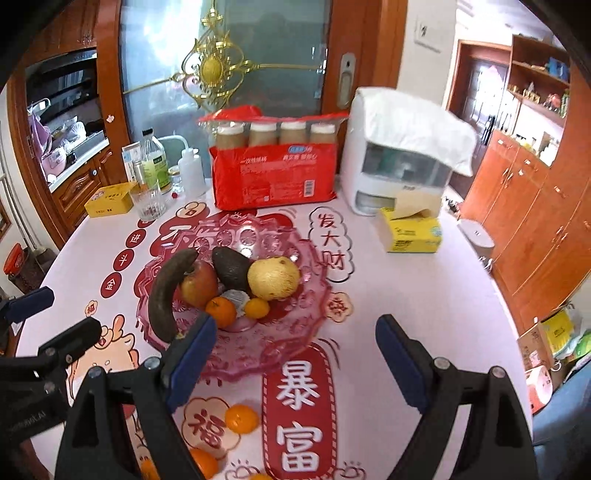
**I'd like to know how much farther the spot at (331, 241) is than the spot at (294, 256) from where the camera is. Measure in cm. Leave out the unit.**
9.7

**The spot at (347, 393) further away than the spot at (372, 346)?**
no

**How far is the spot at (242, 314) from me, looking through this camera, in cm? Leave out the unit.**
32.8

